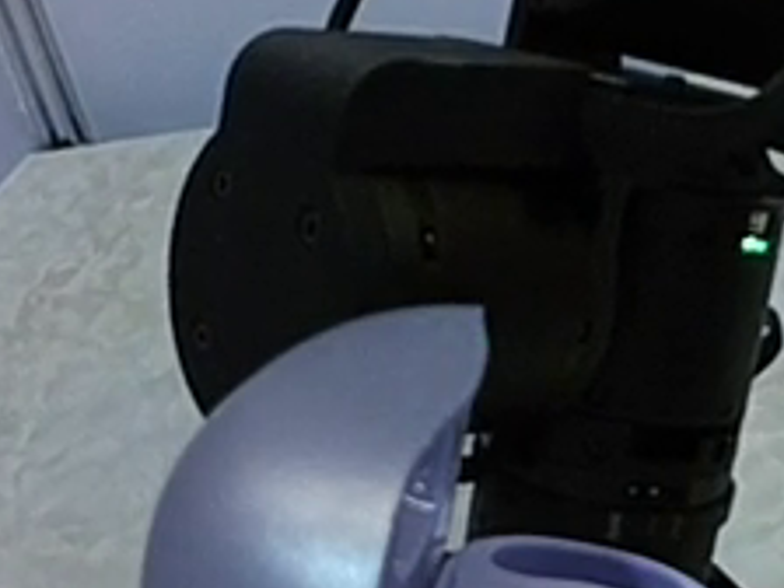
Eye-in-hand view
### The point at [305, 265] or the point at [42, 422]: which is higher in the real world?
the point at [305, 265]

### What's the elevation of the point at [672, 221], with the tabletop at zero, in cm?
~19.9 centimeters

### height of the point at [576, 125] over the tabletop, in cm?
~22.8 centimeters

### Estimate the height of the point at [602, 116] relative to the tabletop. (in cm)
~22.8 centimeters

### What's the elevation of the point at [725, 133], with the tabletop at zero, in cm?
~22.0 centimeters

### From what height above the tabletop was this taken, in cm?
~31.8 centimeters

